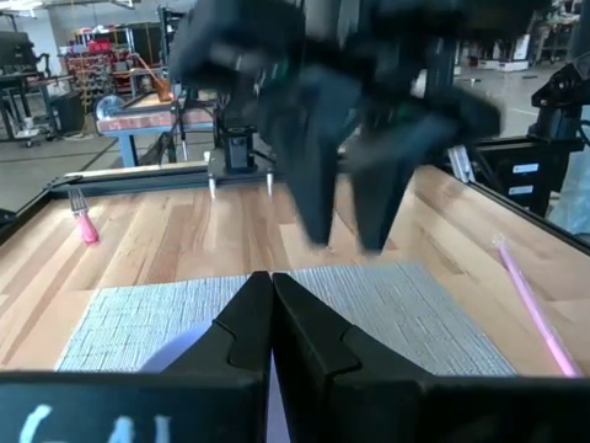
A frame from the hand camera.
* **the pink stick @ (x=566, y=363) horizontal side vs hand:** right
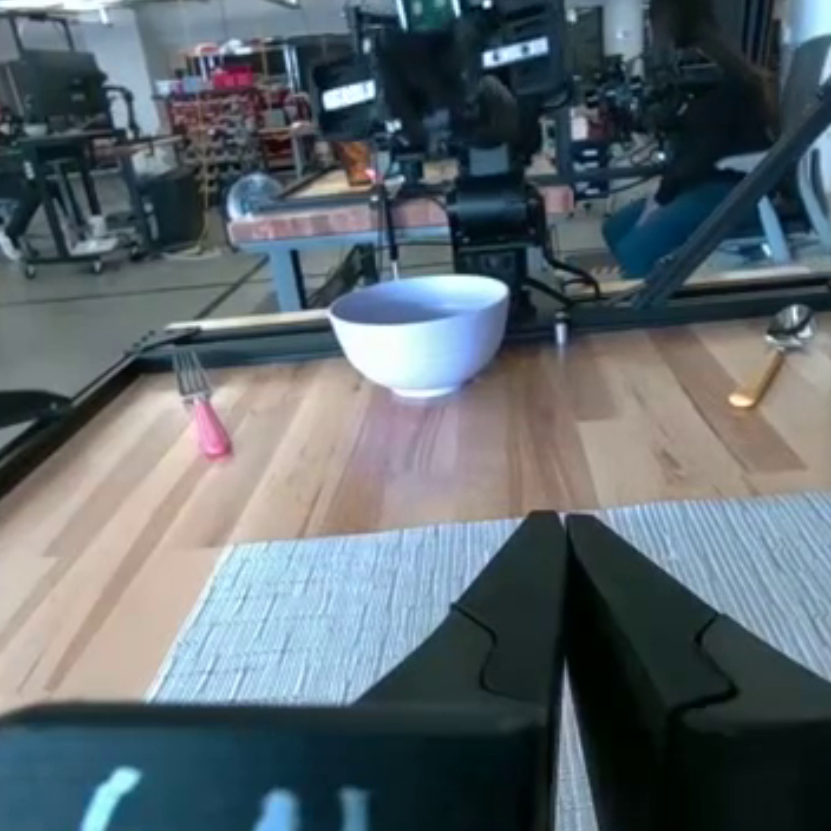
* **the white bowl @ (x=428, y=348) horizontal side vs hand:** left
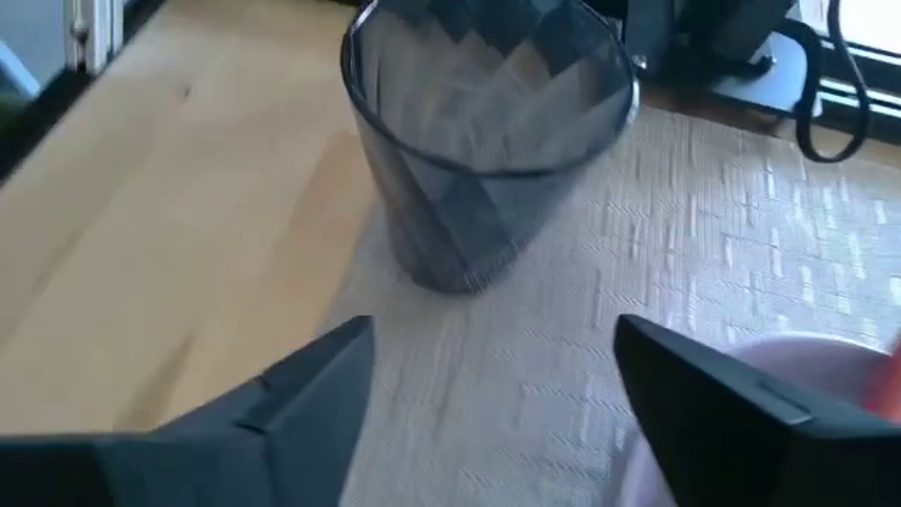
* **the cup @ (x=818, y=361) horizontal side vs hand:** right
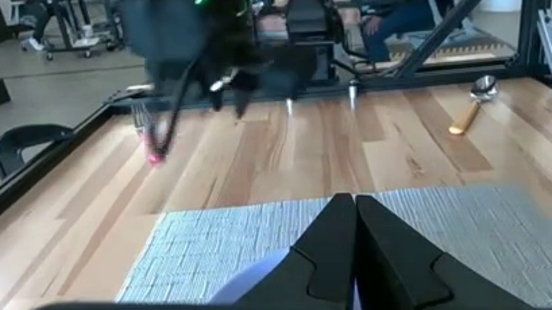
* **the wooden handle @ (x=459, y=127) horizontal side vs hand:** right
